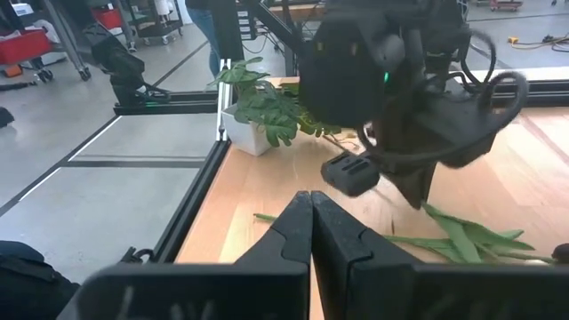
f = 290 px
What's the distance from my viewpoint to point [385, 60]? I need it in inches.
7.6 inches.
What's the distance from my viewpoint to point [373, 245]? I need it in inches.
2.6 inches.
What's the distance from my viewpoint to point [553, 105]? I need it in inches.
19.6 inches.
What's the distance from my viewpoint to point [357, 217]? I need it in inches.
13.1 inches.
